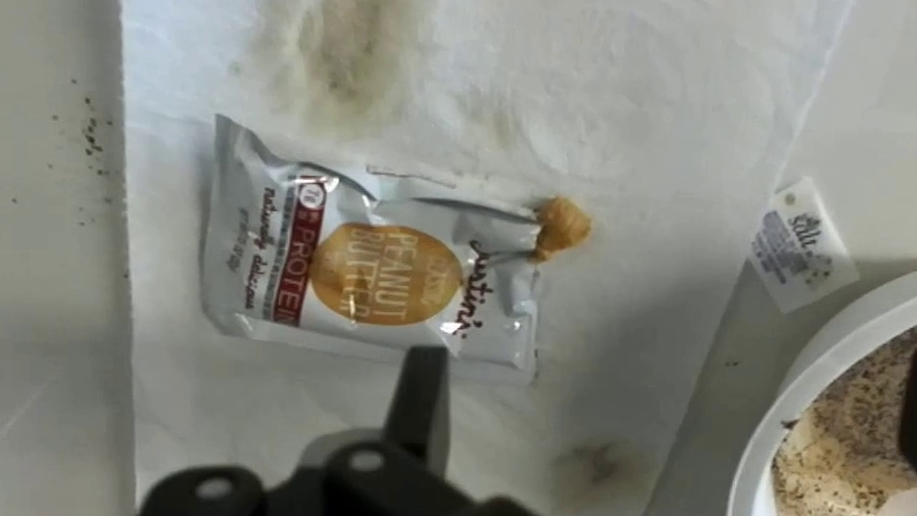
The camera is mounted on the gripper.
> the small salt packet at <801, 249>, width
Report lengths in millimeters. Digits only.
26
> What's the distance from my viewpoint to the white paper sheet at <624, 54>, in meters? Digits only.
0.226
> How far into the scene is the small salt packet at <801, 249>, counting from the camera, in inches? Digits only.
10.0
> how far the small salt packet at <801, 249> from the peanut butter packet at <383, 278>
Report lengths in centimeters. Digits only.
12.6
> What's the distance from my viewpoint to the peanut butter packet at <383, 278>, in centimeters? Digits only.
25.3
